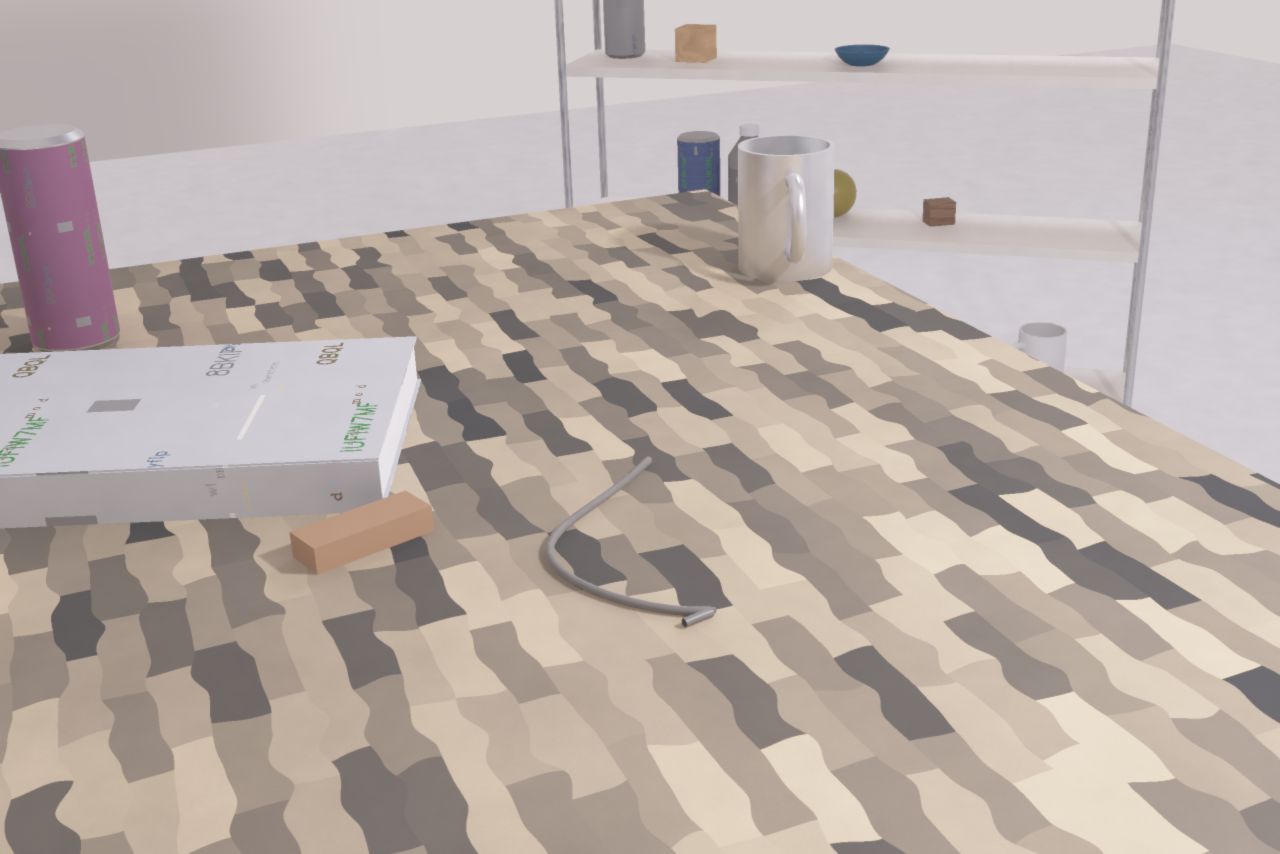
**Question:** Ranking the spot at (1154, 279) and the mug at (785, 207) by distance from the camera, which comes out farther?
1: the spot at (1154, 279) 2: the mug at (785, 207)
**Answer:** 1

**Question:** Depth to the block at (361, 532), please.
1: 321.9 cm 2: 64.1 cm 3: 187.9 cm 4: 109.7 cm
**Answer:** 2

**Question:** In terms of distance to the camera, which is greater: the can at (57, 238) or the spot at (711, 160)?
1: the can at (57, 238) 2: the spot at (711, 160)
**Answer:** 2

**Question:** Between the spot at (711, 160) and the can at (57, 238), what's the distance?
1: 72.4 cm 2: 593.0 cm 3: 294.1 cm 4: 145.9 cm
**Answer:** 4

